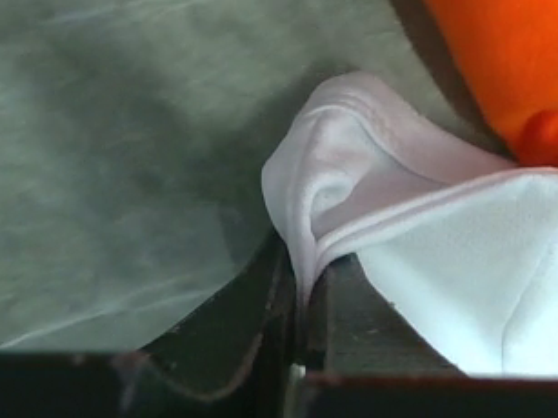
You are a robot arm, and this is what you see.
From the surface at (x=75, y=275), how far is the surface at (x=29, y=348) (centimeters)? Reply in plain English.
Straight-line distance, the surface at (x=75, y=275) to the surface at (x=29, y=348): 2.0 cm.
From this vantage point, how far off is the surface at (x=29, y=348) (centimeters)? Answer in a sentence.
The camera sees the surface at (x=29, y=348) at a depth of 16.0 cm.
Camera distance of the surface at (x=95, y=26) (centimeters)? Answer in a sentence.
The distance from the camera to the surface at (x=95, y=26) is 13.1 cm.
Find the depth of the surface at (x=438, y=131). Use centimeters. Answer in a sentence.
The distance from the camera to the surface at (x=438, y=131) is 16.3 cm.
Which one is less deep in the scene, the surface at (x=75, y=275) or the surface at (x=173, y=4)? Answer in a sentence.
Comparing the surface at (x=75, y=275) with the surface at (x=173, y=4), the nearer to the camera is the surface at (x=173, y=4).
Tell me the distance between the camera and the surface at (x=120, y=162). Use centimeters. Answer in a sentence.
The distance from the camera to the surface at (x=120, y=162) is 14.6 cm.
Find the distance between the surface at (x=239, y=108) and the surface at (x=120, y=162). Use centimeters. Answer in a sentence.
A string stretched from the surface at (x=239, y=108) to the surface at (x=120, y=162) would measure 2.6 cm.
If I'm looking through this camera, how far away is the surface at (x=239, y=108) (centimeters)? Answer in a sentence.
The picture puts the surface at (x=239, y=108) at a depth of 14.8 cm.
